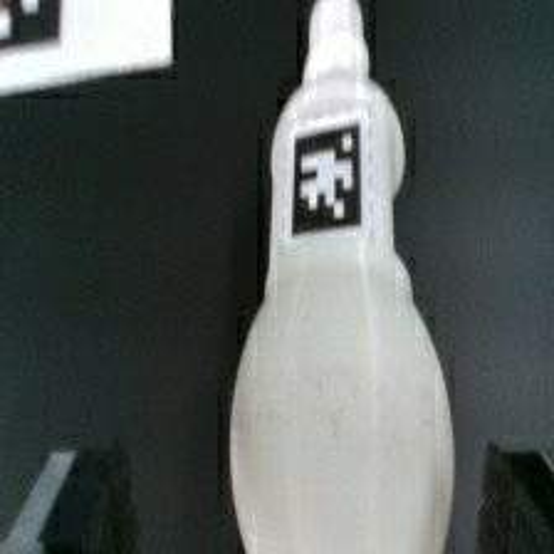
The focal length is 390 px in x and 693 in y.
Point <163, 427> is 0.000 m above the work surface.
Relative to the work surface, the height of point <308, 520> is 0.056 m.
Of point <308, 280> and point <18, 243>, point <308, 280> is higher.
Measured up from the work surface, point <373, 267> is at 0.051 m.
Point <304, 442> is 0.057 m above the work surface.
